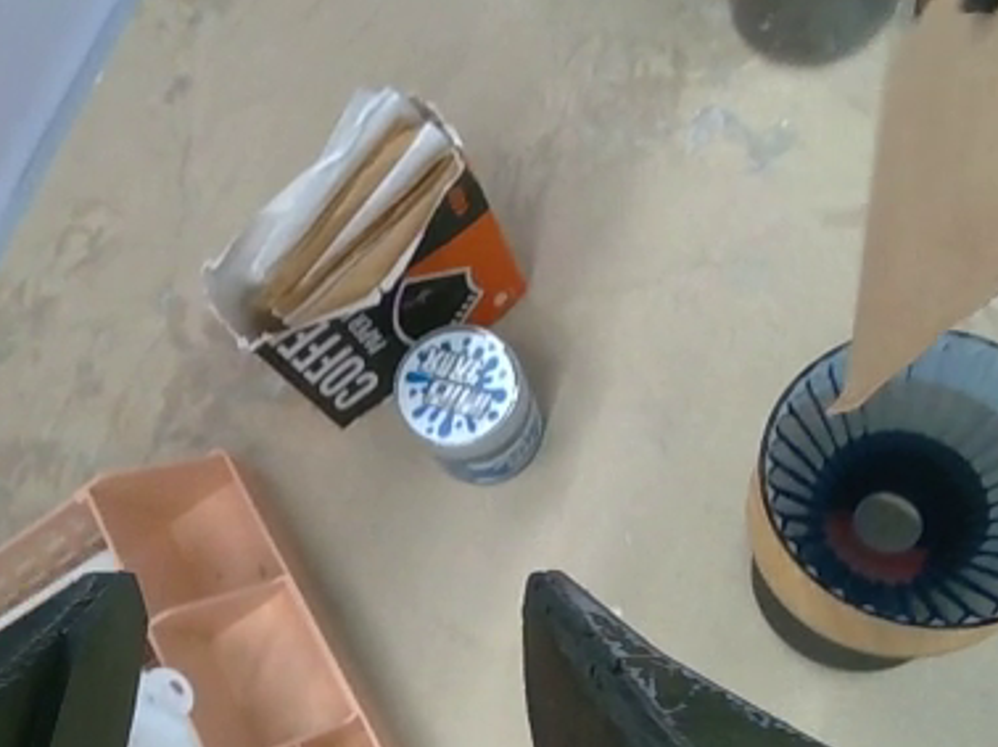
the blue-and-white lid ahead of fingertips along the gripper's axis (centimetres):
26.3
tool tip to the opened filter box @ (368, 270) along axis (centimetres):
30.1
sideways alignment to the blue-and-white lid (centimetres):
5.3 to the right
